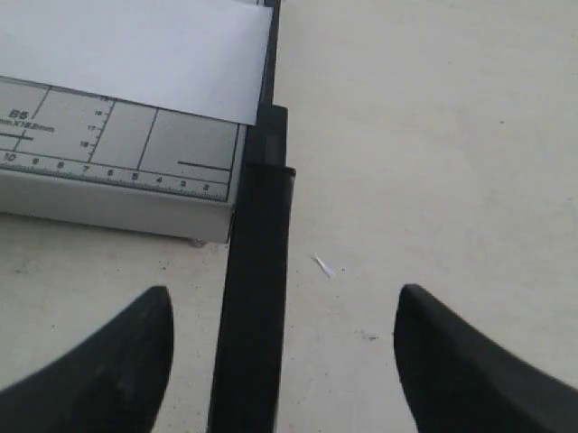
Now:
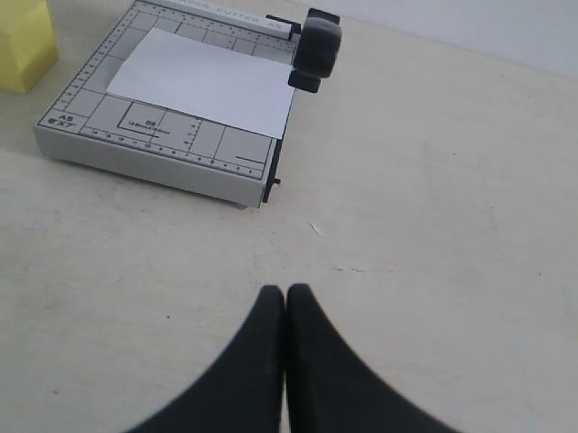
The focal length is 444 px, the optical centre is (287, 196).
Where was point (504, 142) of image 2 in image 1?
[558, 101]
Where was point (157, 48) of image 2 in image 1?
out of view
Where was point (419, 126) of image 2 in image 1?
[445, 86]
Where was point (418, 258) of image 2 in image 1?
[487, 297]
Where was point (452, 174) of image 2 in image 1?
[505, 153]
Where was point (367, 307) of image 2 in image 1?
hidden
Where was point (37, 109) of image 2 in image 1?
out of view
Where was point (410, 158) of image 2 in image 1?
[442, 134]
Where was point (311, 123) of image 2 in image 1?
[294, 92]
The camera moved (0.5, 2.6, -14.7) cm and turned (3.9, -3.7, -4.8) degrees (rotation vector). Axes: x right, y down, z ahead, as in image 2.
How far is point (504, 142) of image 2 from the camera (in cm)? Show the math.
Same point in image 1: (558, 101)
Lens distortion: small
With the camera's turn undone = (558, 101) rotated by (-3.9, 3.7, 4.8) degrees = (602, 154)
Shift in x = 602 - 504 = 98 px
Pixels from centre = 602 - 287 = 315 px
Depth = (focal length · move right - pixels from centre · move ahead) / shift = (444 · 0.5 - 315 · (-14.7)) / 98 = (222 - (-4630.5)) / 98 = 4852.5 / 98 = 49.5 cm
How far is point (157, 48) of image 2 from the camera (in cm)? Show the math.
Same point in image 1: out of view, so can't triangulate
Estimated depth ≈ 42.0 cm
